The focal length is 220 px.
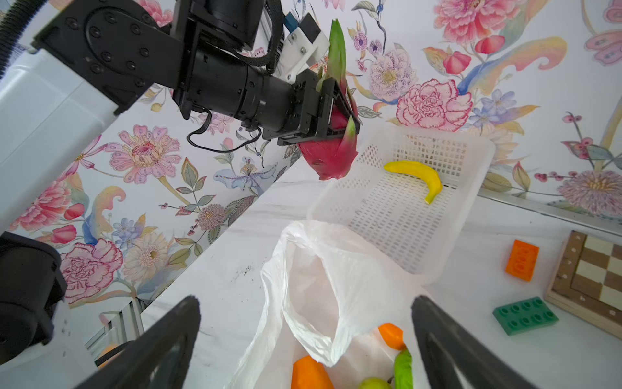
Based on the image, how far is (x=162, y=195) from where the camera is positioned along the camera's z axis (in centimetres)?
59.8

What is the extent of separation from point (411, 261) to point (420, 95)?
1.129ft

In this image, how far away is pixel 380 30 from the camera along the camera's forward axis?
470 mm

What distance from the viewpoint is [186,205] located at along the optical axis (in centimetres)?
64.9

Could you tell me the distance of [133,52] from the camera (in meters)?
0.157

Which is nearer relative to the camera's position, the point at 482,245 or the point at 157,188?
the point at 482,245

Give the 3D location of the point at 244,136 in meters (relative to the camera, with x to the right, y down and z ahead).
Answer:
(-0.191, -0.145, 0.717)

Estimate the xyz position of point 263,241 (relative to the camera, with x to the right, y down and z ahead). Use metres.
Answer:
(-0.109, 0.149, 0.601)

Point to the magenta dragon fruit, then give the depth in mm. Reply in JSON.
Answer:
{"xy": [328, 158], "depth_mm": 297}

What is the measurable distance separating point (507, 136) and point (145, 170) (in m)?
0.819

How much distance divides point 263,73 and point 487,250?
482mm

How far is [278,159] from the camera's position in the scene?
2.745 feet

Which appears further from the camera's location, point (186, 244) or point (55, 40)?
point (186, 244)

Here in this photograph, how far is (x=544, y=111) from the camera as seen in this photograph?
37.4 cm

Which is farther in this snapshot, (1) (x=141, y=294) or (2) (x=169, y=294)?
(1) (x=141, y=294)

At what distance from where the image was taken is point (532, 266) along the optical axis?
35.9 centimetres

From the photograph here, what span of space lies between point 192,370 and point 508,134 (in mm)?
766

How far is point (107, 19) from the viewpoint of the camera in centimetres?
14.3
